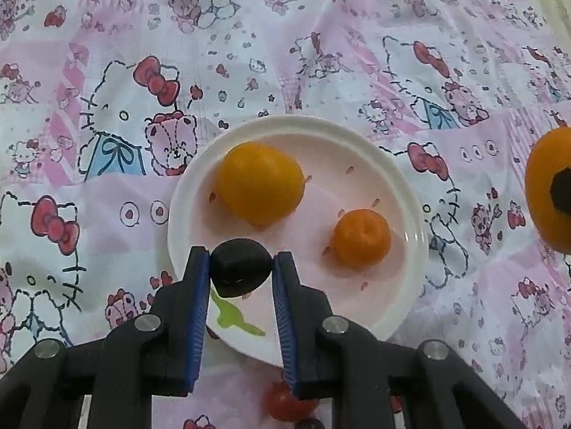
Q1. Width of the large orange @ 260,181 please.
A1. Approximately 6.1cm

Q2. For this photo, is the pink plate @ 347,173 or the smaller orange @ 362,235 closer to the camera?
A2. The smaller orange

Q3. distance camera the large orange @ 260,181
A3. Approximately 22.3cm

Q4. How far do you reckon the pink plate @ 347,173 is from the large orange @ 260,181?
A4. Approximately 9.8cm

